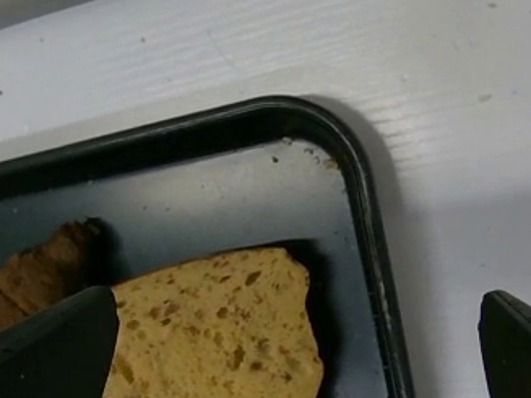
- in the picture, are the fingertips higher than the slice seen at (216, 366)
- yes
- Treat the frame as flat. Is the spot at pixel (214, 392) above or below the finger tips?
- below
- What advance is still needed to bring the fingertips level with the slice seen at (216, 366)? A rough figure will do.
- 0.04 metres
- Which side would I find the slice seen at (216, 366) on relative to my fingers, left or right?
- left
